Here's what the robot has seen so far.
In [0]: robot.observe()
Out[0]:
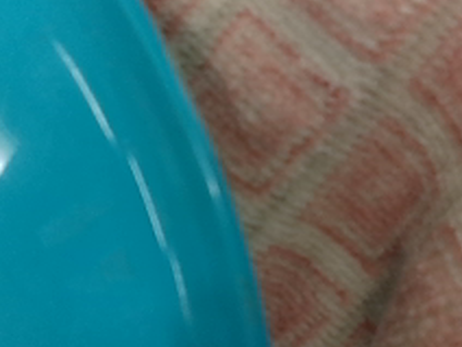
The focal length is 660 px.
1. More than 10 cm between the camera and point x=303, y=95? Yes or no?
No
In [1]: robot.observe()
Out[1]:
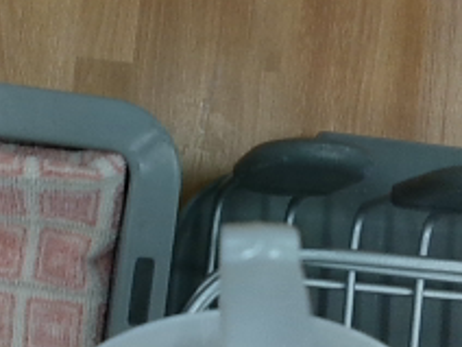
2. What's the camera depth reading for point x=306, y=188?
It's roughly 22.8 cm from the lens.
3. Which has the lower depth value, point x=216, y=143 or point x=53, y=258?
Point x=53, y=258 is the nearer one.
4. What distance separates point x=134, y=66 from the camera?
It's roughly 32.1 cm from the lens.
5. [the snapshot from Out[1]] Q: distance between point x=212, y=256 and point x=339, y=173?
9.9 cm or so.
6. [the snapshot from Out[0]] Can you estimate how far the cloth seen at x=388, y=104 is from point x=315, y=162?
Best guess: 1.2 cm.
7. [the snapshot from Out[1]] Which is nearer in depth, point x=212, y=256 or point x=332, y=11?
Point x=212, y=256 is nearer.
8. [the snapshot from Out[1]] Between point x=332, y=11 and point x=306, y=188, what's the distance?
It comes to 14.4 cm.
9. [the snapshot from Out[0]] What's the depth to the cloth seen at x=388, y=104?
Looks like 8.5 cm.
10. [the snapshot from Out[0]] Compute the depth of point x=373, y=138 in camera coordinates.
That's 8.7 cm.
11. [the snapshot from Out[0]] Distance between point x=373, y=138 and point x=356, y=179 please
Roughly 0.6 cm.
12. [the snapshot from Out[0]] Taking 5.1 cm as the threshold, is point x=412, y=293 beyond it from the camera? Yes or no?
Yes
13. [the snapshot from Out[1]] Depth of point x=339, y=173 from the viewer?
That's 20.0 cm.
